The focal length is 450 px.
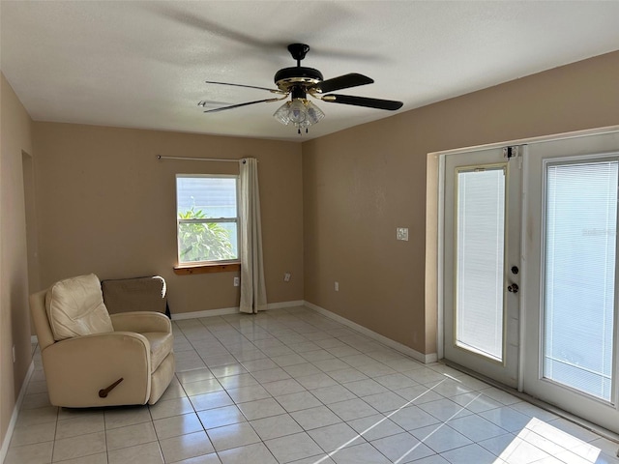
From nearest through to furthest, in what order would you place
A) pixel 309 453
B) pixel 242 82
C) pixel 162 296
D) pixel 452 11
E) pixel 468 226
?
pixel 452 11 → pixel 309 453 → pixel 242 82 → pixel 468 226 → pixel 162 296

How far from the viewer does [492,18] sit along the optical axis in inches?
88.7

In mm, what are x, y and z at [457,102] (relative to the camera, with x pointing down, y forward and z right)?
(-1092, 3824, 1256)

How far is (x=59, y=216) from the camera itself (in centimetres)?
515

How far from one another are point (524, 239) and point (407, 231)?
1213 millimetres

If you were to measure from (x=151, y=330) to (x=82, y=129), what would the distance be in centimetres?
273

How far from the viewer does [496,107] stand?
3490 millimetres

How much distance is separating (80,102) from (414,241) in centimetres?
335

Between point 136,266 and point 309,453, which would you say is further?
point 136,266

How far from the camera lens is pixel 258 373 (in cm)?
405

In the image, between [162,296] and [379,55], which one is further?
[162,296]

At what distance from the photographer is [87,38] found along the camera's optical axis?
2.50m

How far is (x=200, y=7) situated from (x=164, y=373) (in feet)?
8.72

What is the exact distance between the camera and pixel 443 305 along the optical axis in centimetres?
432

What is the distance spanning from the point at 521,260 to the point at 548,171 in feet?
2.31

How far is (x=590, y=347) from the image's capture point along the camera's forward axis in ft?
10.1

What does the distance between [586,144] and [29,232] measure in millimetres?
5291

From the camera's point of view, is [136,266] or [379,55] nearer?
[379,55]

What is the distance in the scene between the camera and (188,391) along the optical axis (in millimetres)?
3660

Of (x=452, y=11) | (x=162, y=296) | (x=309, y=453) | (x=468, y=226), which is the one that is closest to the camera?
(x=452, y=11)

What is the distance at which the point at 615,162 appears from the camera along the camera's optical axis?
2871mm

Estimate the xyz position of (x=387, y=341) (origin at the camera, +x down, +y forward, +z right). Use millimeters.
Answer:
(1171, 4820, 830)

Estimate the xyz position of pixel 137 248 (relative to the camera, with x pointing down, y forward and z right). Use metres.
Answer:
(0.21, 5.57, -2.12)
